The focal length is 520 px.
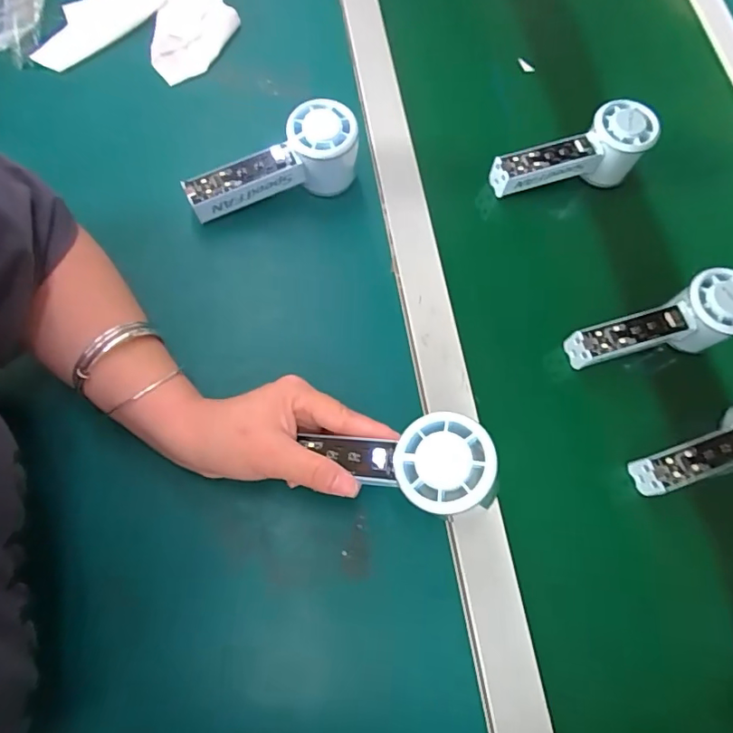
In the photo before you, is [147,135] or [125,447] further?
[147,135]

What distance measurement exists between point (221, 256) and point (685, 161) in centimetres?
67.9

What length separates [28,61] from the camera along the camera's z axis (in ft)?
1.592

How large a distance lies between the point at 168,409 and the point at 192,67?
371 millimetres

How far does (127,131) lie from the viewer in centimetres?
48.2

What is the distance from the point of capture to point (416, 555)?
0.366m

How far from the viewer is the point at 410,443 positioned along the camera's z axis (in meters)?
0.305

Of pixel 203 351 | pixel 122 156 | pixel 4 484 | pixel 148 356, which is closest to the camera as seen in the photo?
pixel 4 484

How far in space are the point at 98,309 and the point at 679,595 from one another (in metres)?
0.522

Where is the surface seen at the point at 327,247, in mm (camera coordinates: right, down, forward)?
(-35, -105, 459)

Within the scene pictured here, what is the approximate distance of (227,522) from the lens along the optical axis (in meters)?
0.379

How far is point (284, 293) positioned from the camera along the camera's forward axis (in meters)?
0.444

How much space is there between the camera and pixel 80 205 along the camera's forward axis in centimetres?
45.1

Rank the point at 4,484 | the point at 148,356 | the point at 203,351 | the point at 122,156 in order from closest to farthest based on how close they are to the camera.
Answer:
1. the point at 4,484
2. the point at 148,356
3. the point at 203,351
4. the point at 122,156

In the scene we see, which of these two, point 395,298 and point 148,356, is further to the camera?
point 395,298

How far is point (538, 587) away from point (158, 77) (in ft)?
2.029

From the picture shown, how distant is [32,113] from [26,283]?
24.1 centimetres

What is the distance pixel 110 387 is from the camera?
0.337m

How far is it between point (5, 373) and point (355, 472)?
0.249 meters

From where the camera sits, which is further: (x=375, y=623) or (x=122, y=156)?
(x=122, y=156)

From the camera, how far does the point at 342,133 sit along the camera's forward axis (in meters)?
0.423

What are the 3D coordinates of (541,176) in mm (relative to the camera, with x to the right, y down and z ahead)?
(166, -180, 491)

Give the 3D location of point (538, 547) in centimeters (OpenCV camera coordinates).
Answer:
(17.5, 18.4, 52.7)
